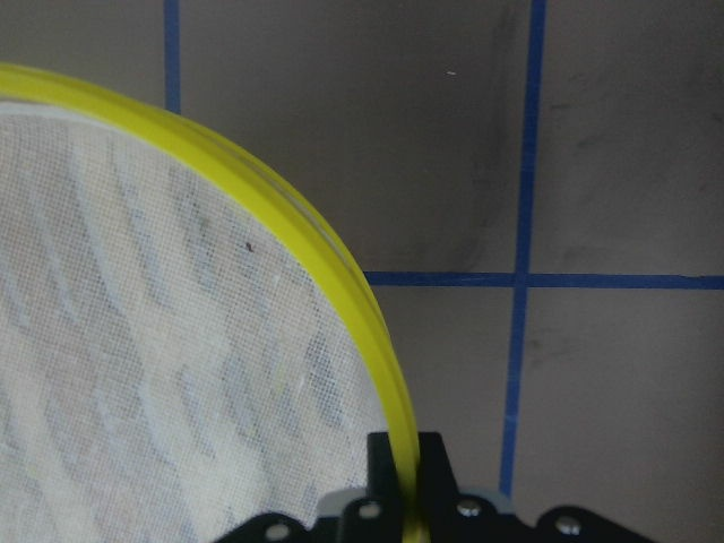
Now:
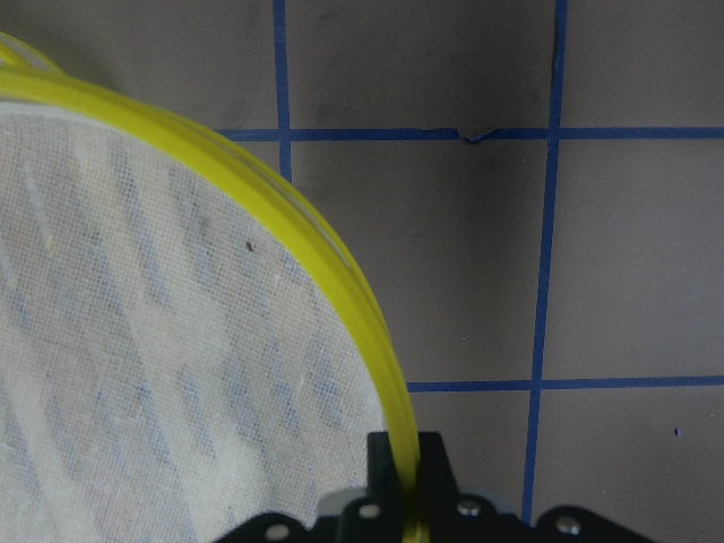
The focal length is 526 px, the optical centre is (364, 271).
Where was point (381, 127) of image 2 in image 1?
[640, 273]
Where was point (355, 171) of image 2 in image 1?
[603, 324]
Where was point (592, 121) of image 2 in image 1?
out of view
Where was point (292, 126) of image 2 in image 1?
[532, 269]
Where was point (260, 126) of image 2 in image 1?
[493, 269]
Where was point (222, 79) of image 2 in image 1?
[453, 214]
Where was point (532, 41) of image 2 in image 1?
out of view
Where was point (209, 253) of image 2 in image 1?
moved
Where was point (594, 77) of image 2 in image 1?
out of view
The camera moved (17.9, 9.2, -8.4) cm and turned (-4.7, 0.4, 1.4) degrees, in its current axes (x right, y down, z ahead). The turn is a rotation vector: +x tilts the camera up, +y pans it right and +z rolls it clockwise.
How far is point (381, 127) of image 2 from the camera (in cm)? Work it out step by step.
In image 1: (640, 273)
Lens distortion: small
Without the rotation = (640, 273) rotated by (4.7, -0.4, -1.4) degrees = (636, 223)
Disparity in x = 636 - 381 = 255 px
Pixels from centre = 636 - 364 = 272 px
Depth = (focal length · move right - pixels from centre · move ahead) / disparity = (526 · 17.9 - 272 · (-8.4)) / 255 = (9415.4 - (-2284.8)) / 255 = 11700.2 / 255 = 45.9 cm
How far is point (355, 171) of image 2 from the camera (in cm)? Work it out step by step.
In image 1: (603, 324)
Lens distortion: small
Without the rotation = (603, 324) rotated by (4.7, -0.4, -1.4) degrees = (598, 275)
Disparity in x = 598 - 355 = 243 px
Pixels from centre = 598 - 364 = 234 px
Depth = (focal length · move right - pixels from centre · move ahead) / disparity = (526 · 17.9 - 234 · (-8.4)) / 243 = (9415.4 - (-1965.6)) / 243 = 11381 / 243 = 46.8 cm
